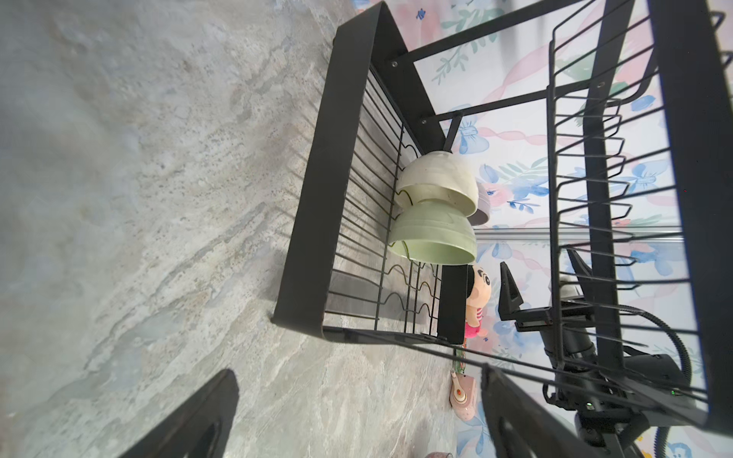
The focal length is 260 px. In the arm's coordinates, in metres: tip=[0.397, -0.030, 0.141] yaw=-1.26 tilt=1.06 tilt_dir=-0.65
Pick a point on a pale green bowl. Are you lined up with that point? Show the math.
Pale green bowl: pixel (431, 236)
Spot straight below the gripper: (199, 322)
Error right in the picture ~ 0.201 m
Error up in the picture ~ 0.057 m
Picture right, in the arm's axes = (cos(yaw), sin(yaw)) = (cos(-1.26), sin(-1.26)) = (0.306, -0.952)
Picture up, in the arm's axes = (-sin(yaw), cos(yaw)) = (0.952, 0.306)
Move = error right * picture right + error up * picture up = 0.201 * (0.306, -0.952) + 0.057 * (0.952, 0.306) = (0.116, -0.174) m
Target = tip + move = (0.397, -0.030) + (0.116, -0.174) = (0.513, -0.204) m
Length of the move = sqrt(0.116**2 + (-0.174)**2) = 0.209 m
Lined up (within 0.02 m)? 0.209 >= 0.02, so no
